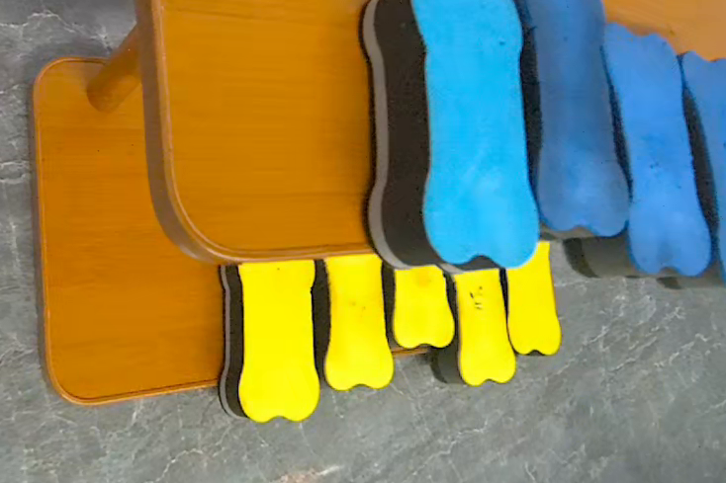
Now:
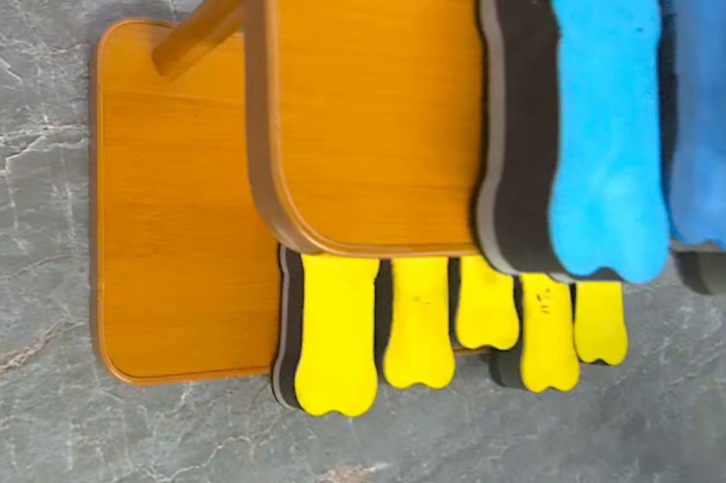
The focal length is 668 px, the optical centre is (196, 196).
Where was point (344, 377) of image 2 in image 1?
[286, 384]
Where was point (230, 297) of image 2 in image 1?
[175, 316]
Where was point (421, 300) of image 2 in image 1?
[357, 305]
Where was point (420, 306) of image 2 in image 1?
[357, 310]
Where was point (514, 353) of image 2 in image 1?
[452, 349]
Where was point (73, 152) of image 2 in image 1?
[15, 187]
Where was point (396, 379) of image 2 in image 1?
[337, 382]
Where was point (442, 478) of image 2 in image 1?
[394, 476]
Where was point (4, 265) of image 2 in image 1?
out of view
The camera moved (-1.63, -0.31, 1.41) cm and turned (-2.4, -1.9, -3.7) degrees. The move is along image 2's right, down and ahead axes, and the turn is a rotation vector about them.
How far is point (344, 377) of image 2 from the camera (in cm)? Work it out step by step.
Same point in image 1: (286, 384)
Lens distortion: small, but non-square pixels can throw off triangulation
Depth by eye ~ 26.5 cm
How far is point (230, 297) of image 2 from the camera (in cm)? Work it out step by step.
Same point in image 1: (175, 316)
Lens distortion: small, but non-square pixels can throw off triangulation
Depth by eye ~ 27.3 cm
